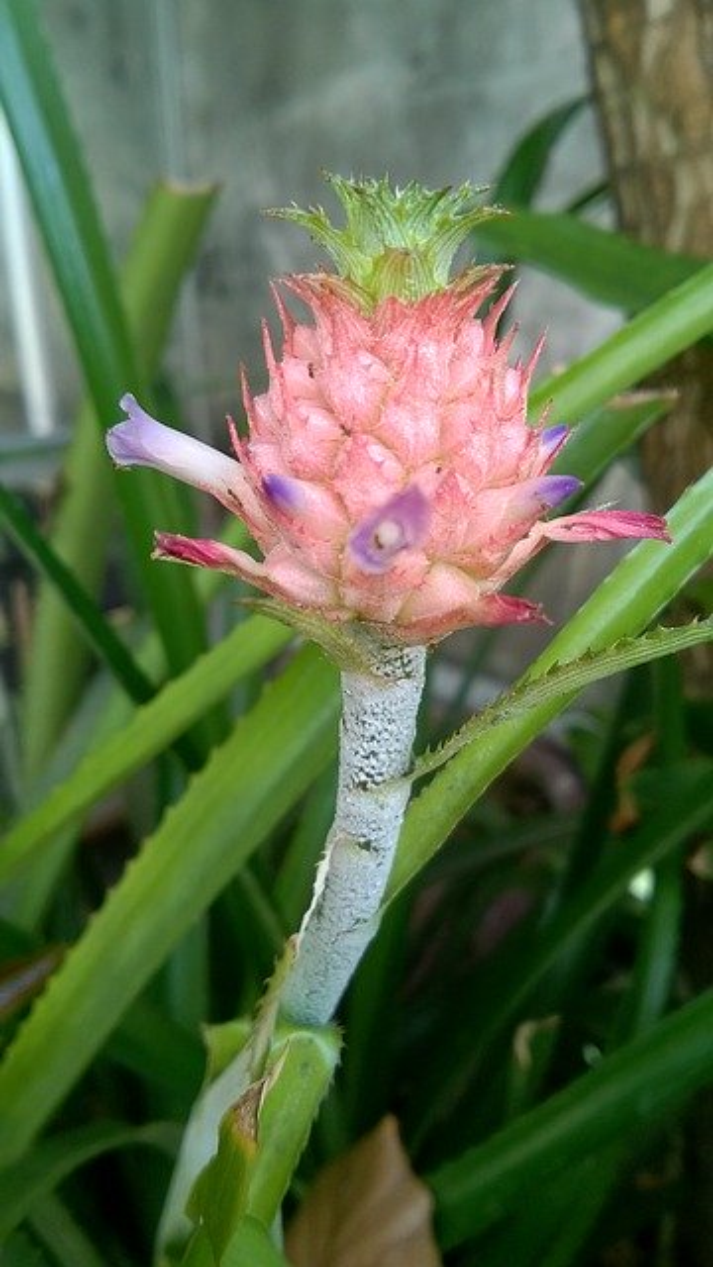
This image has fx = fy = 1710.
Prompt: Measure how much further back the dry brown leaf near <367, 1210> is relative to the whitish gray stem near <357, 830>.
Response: 79 millimeters

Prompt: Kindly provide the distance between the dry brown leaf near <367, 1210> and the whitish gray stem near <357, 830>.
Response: 106 millimeters

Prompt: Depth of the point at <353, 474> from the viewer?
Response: 171 millimeters

